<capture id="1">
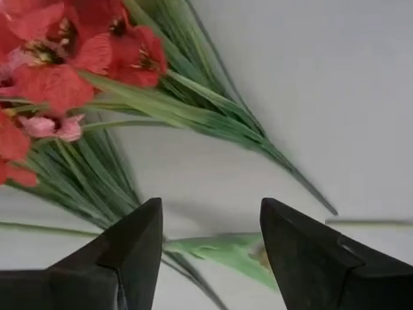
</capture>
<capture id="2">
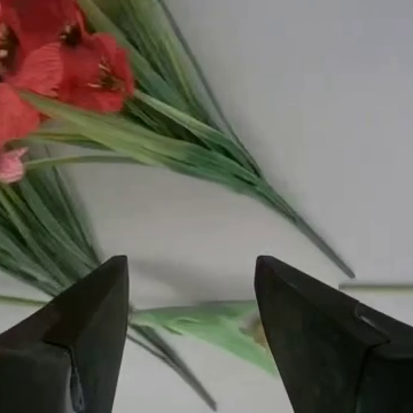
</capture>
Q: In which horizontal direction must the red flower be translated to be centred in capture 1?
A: right
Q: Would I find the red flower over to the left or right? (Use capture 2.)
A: left
